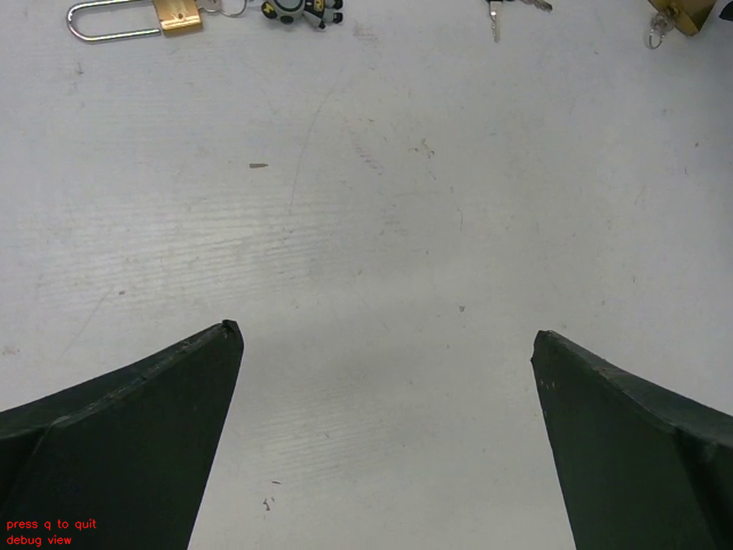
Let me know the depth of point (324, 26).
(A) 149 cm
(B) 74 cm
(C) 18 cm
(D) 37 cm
D
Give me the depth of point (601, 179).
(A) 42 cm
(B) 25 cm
A
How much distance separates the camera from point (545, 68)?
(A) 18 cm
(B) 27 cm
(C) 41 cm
C
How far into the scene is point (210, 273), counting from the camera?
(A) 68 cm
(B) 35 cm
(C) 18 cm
B
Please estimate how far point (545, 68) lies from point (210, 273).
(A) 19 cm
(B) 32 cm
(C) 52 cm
B
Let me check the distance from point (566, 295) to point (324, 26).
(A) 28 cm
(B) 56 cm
A
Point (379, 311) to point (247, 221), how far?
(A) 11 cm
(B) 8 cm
A
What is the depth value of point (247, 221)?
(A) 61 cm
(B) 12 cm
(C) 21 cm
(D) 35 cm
D
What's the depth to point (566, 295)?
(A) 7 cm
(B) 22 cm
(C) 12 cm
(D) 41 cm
D
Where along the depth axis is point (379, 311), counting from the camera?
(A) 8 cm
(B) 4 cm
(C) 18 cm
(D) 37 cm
D
